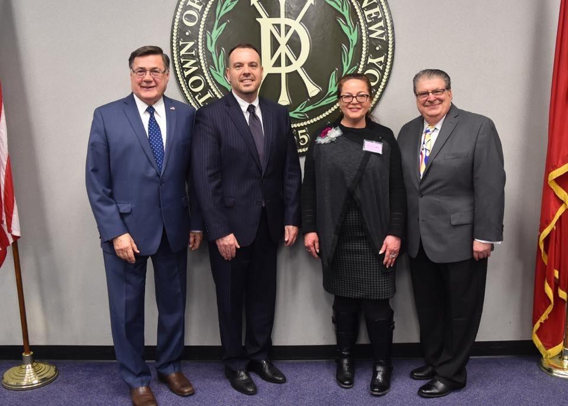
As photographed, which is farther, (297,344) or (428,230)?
(297,344)

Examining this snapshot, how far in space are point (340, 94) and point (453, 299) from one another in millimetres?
1138

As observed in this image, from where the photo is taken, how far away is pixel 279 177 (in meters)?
2.55

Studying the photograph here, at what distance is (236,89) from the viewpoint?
2.44 m

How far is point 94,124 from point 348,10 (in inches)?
56.9

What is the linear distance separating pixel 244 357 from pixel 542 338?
165 cm

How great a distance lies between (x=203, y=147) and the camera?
7.79 feet

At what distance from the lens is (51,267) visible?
114 inches

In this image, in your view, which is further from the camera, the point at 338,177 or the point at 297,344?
the point at 297,344

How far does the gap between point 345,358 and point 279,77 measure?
156 cm

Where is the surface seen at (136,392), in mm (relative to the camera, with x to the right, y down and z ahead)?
(-726, 933, 2480)

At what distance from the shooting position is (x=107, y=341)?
2975 mm

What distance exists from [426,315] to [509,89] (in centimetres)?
132

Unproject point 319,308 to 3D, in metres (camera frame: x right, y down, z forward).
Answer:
(0.21, 0.62, 2.94)

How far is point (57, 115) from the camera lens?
9.09 ft

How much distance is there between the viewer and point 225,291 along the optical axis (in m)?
2.56

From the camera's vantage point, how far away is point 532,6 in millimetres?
2713

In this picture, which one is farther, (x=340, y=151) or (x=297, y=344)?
(x=297, y=344)

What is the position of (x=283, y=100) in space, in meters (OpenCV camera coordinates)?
(0.00, -0.56, 2.77)

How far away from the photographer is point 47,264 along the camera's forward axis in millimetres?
2900

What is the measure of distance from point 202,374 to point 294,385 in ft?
1.72
